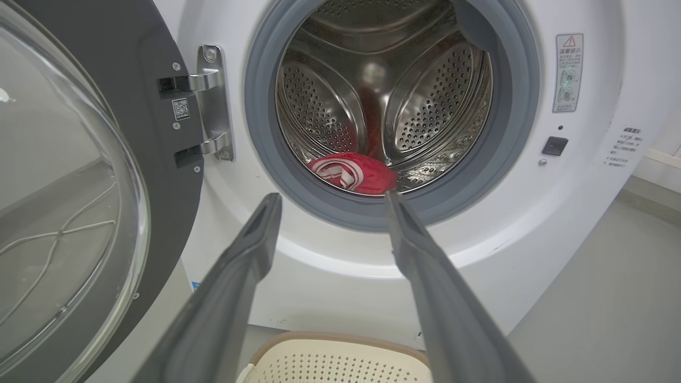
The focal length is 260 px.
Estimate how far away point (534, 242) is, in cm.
35.9
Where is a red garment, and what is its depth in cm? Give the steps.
Pixel: (358, 173)
Opposite edges: (347, 189), (358, 153)
Size in the image = √((358 − 347)² + (189 − 153)²) = 38 px
True size ≈ 6.8 cm
Distance from the camera = focal length × true size ÷ size in the image = 260 × 6.8 ÷ 38 = 46.5 cm
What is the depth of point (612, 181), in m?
0.301
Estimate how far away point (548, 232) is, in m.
0.347
